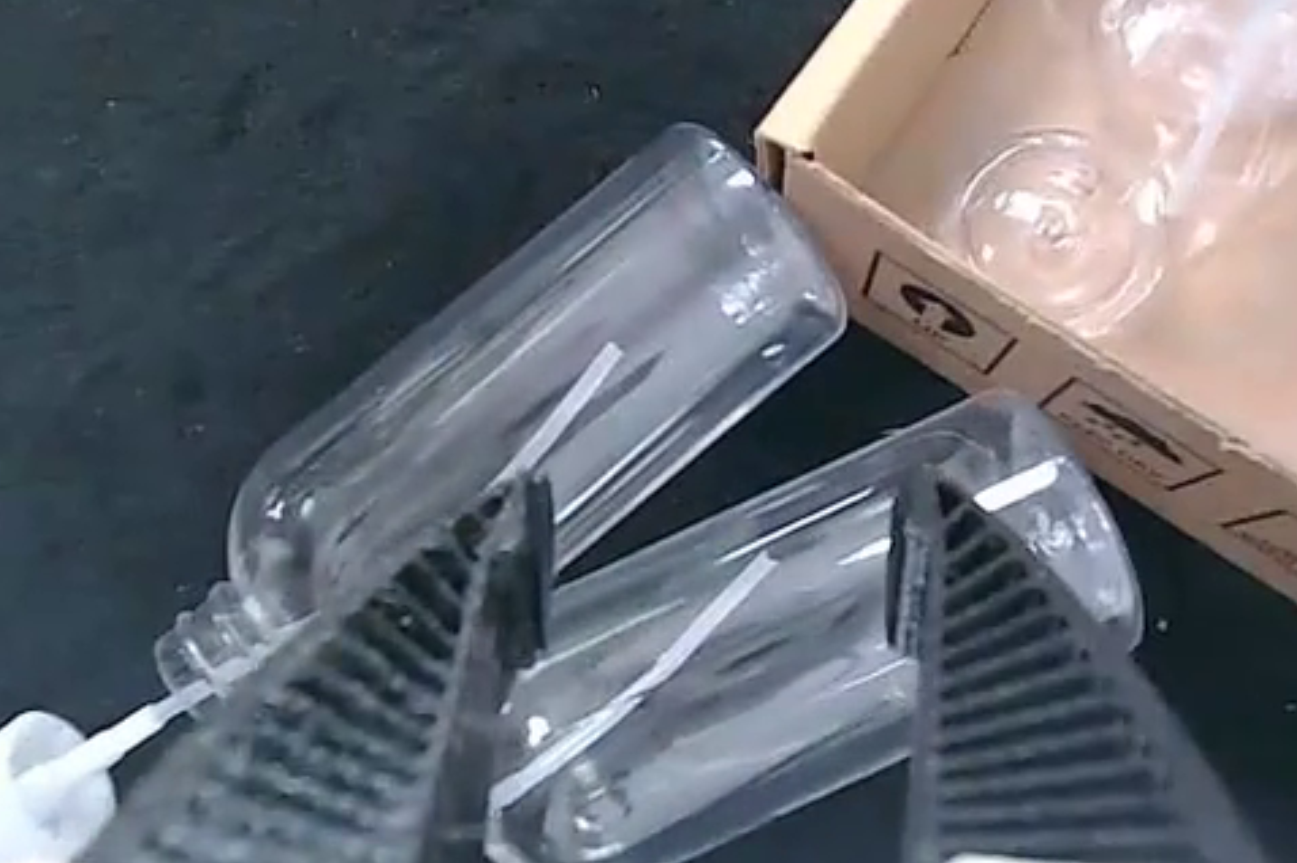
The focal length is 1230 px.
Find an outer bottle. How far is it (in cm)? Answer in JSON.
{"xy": [527, 378], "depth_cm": 20.7}
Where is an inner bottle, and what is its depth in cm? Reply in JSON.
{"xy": [758, 652], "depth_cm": 19.0}
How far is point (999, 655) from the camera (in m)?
0.105
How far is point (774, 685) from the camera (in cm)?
19.0
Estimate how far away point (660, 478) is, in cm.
21.4
